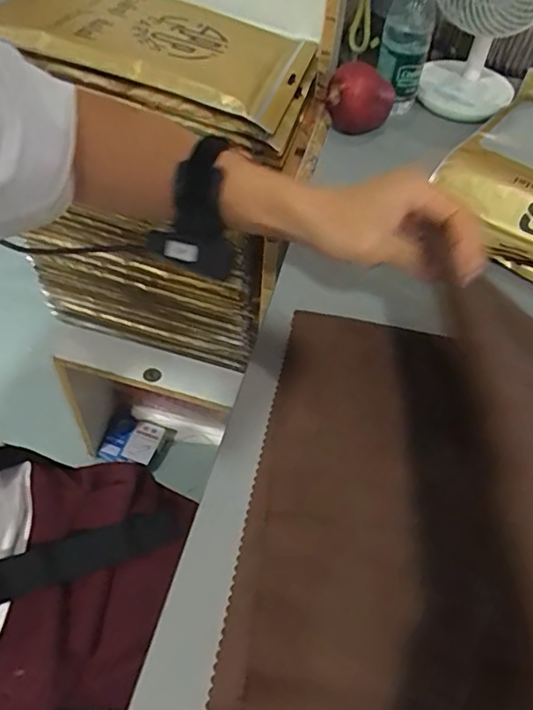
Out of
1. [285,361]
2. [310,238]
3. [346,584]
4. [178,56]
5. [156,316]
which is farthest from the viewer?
[156,316]

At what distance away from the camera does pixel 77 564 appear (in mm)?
453

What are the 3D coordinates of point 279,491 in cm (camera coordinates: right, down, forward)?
(0.9, 9.8, 39.5)

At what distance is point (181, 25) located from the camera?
67.1 cm

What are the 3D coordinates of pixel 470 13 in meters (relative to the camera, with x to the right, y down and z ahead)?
(0.254, -0.425, 0.673)

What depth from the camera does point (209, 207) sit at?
16.65 inches

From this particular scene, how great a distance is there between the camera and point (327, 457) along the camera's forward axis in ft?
1.356

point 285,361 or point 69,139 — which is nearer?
point 69,139

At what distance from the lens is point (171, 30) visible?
66.0 cm

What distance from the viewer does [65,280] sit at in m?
0.853

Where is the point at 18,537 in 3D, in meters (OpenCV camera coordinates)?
(-0.201, 0.149, 0.454)

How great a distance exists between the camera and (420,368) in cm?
45.5

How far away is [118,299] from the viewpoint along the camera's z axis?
2.822 ft

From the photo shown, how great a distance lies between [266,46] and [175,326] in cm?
42.1

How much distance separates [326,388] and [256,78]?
401 millimetres

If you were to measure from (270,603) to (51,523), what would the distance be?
22.7 cm

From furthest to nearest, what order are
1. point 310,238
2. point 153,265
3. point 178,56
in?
point 153,265 > point 178,56 > point 310,238

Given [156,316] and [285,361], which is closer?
[285,361]

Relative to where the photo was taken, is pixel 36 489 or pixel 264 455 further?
pixel 36 489

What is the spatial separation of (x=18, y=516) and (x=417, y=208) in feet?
1.311

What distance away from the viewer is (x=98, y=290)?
855 mm

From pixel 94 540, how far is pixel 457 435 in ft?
1.027

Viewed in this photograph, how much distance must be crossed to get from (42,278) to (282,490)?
0.622m
